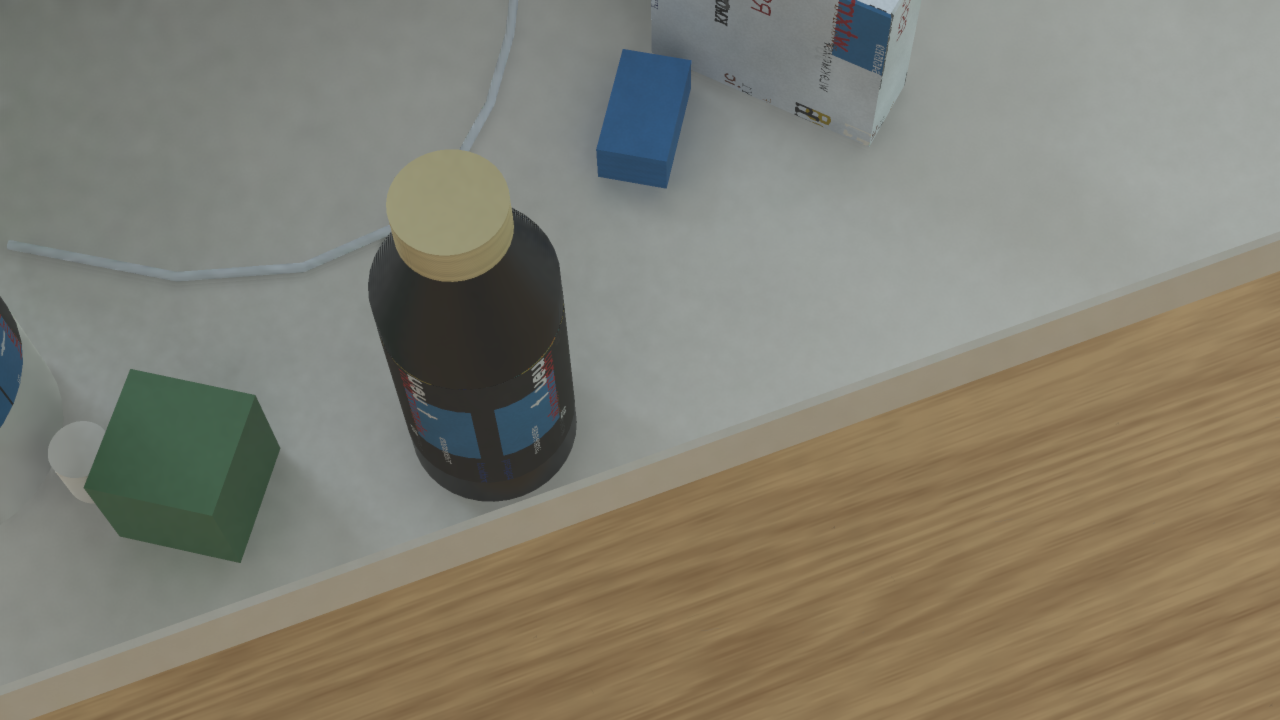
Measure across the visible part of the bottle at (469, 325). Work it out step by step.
Physical size ≈ 4.8 cm
Opposite edges: (384, 351), (563, 298)
Apparent size = √((563 - 384)² + (351 - 298)²) = 187 px
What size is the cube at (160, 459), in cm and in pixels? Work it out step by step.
Physical size ≈ 5.1 cm
Opposite edges: (100, 446), (267, 483)
Apparent size = √((267 - 100)² + (483 - 446)²) = 171 px
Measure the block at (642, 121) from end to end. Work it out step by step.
Physical size ≈ 4.3 cm
Opposite edges: (628, 181), (658, 55)
Apparent size = √((658 - 628)² + (181 - 55)²) = 130 px
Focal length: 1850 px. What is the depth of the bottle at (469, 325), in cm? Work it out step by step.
Distance from the camera = focal length · physical size / apparent size = 1850 · 4.8 / 187 = 47.5 cm
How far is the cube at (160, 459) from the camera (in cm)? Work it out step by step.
Distance from the camera = focal length · physical size / apparent size = 1850 · 5.1 / 171 = 55.2 cm
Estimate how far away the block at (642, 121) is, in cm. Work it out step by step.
Distance from the camera = focal length · physical size / apparent size = 1850 · 4.3 / 130 = 61.2 cm
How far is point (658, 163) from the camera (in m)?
0.590
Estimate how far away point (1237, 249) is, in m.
0.590
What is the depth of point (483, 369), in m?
0.475
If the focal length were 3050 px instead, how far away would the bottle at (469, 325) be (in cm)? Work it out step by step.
Distance from the camera = focal length · physical size / apparent size = 3050 · 4.8 / 187 = 78.3 cm
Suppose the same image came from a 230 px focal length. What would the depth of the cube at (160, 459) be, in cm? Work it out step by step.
Distance from the camera = focal length · physical size / apparent size = 230 · 5.1 / 171 = 6.9 cm
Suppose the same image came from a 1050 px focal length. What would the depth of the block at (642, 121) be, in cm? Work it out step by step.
Distance from the camera = focal length · physical size / apparent size = 1050 · 4.3 / 130 = 34.7 cm
